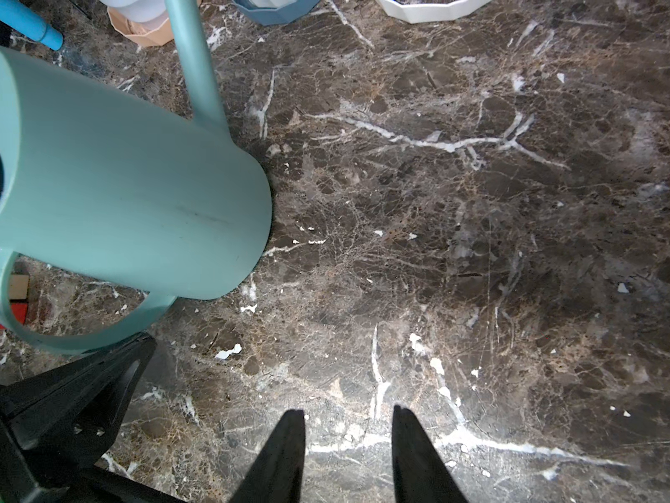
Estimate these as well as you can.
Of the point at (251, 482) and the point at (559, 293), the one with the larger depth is the point at (559, 293).
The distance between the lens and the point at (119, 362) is 20.6 cm.
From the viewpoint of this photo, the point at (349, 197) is 26.2 cm away.
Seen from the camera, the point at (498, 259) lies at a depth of 21.8 cm.
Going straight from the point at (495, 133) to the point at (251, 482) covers 26.6 cm.
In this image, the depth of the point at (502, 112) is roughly 23.1 cm.
